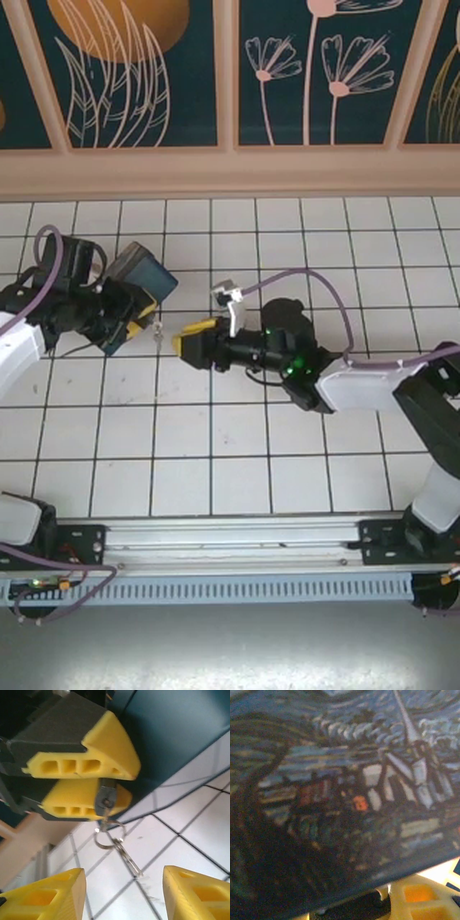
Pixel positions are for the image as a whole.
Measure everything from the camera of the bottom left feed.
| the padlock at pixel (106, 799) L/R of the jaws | left |
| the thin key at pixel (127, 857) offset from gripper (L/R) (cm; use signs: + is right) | 1.2 |
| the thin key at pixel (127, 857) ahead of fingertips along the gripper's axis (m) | 0.197 |
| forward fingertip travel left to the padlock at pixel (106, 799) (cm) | 3.9 |
